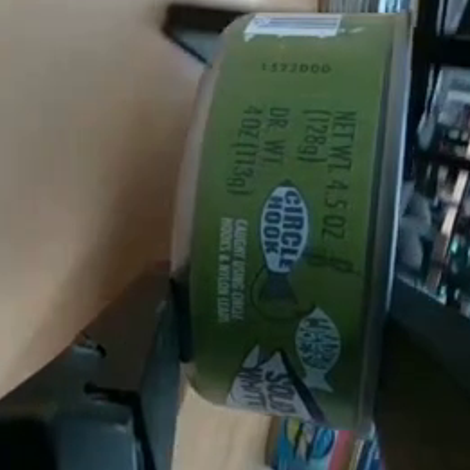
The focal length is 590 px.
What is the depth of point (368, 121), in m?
0.09
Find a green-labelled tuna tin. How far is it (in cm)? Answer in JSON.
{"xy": [290, 173], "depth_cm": 8.6}
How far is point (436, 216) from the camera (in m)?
3.31
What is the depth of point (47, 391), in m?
0.06
